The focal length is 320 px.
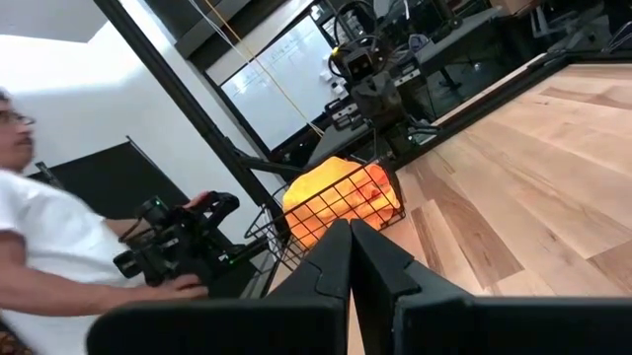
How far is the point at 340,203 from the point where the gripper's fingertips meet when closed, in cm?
41.6

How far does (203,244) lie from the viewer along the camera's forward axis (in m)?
0.878

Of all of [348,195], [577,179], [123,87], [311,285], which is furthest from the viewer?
[123,87]

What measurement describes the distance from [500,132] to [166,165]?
2.935 m

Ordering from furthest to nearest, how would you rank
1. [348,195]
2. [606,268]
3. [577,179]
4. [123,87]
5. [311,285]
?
1. [123,87]
2. [348,195]
3. [577,179]
4. [606,268]
5. [311,285]

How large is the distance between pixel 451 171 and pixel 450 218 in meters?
0.148

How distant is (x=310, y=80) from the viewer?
311.2cm

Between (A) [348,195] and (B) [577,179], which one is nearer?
(B) [577,179]

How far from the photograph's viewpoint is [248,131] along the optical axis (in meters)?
3.258

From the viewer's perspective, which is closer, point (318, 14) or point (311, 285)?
point (311, 285)

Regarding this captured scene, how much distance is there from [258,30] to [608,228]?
3.198 m

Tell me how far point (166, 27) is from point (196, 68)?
441mm

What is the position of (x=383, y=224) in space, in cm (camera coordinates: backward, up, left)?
(-55.0, -7.8, -10.7)

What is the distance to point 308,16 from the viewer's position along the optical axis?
9.721 feet

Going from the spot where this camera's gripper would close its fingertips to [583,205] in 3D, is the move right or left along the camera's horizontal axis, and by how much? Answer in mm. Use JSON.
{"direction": "right", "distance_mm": 258}

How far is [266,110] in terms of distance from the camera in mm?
3197

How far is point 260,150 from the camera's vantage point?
3.274 m

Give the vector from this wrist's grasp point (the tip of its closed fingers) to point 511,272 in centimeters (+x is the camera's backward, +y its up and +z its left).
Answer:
(-20.4, -7.4, -17.6)

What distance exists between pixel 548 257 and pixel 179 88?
0.726m

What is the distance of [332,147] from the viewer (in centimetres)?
119.9

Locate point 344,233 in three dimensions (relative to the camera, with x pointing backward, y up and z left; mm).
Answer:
(-93, -16, -7)

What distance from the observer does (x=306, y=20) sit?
2970 mm

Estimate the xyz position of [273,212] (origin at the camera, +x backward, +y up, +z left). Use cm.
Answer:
(-81.5, -8.6, 12.2)

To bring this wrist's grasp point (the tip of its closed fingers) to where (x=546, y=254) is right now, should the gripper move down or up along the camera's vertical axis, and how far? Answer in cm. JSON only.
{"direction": "down", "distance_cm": 5.5}

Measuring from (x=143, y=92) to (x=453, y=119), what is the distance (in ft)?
9.475

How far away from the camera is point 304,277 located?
6.7 centimetres

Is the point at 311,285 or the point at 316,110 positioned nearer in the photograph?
the point at 311,285
